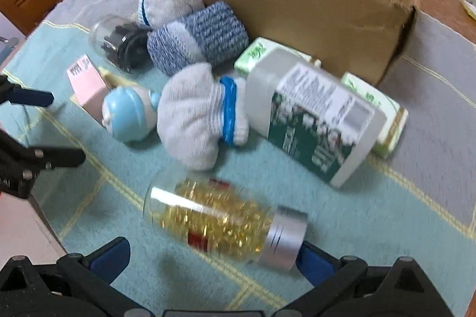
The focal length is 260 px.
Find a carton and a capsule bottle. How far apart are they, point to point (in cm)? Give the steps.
Carton: pixel (291, 4), depth ≈ 15.1 cm
Capsule bottle: pixel (219, 218), depth ≈ 13.6 cm
Gap across the image ≈ 16.1 cm
Depth gap = 15.1 − 13.6 = 1.5 cm
Total distance = √(gap across the image² + depth gap²) = √(16.1² + 1.5²) = 16.2 cm
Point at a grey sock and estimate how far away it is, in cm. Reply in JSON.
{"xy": [198, 118], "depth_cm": 17.1}
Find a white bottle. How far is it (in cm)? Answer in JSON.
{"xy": [316, 118], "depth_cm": 12.8}
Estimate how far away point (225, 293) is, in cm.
16.0
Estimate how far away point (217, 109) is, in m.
0.18
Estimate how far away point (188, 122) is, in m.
0.17
